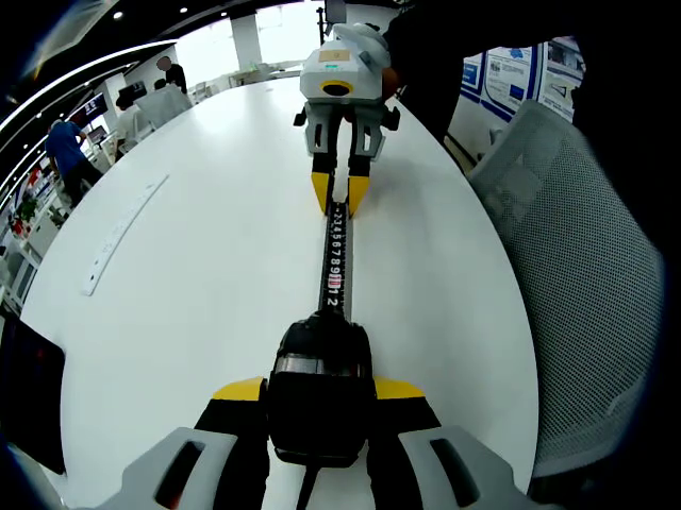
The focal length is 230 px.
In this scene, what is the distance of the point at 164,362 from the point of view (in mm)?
158

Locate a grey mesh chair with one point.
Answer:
(580,288)

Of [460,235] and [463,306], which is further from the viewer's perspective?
[460,235]

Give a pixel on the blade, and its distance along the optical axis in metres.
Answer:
[335, 256], 0.211 metres

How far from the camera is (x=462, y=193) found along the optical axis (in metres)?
0.284

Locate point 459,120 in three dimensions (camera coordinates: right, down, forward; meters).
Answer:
(1.318, -1.523, 1.634)

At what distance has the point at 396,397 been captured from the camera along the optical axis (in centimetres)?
8.3

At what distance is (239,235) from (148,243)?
0.158 m

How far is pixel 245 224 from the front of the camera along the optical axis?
25.2 cm

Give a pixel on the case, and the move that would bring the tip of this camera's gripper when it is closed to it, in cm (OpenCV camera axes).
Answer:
(320, 386), offset (-0.7, -1.6, -4.1)

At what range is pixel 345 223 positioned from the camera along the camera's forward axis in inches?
9.25

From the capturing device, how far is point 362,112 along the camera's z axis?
0.192 metres

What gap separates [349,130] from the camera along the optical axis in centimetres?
41.4

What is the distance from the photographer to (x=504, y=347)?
0.514 feet

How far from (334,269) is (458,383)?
5.81 inches

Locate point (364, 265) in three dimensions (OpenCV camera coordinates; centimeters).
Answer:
(3.4, -0.5, 21.4)

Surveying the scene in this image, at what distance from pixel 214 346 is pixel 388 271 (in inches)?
6.81

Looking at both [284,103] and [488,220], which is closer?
[488,220]

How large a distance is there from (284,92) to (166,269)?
0.958 meters
